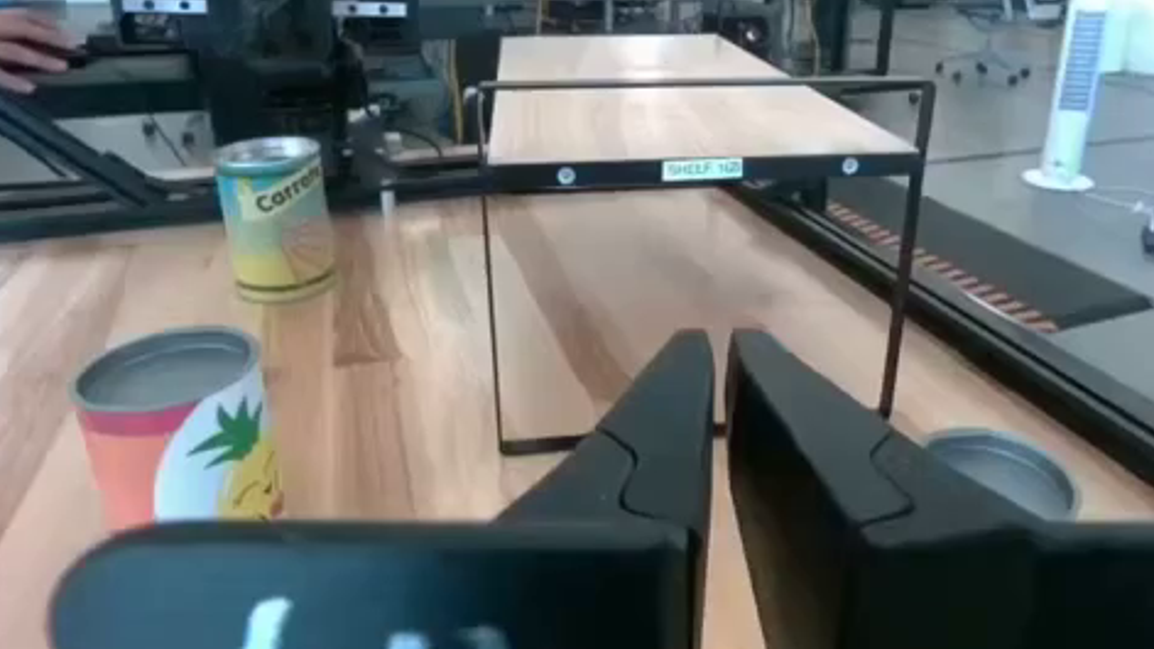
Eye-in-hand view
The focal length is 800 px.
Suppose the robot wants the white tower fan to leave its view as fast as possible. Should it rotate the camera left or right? Left.
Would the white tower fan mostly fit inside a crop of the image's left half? No.
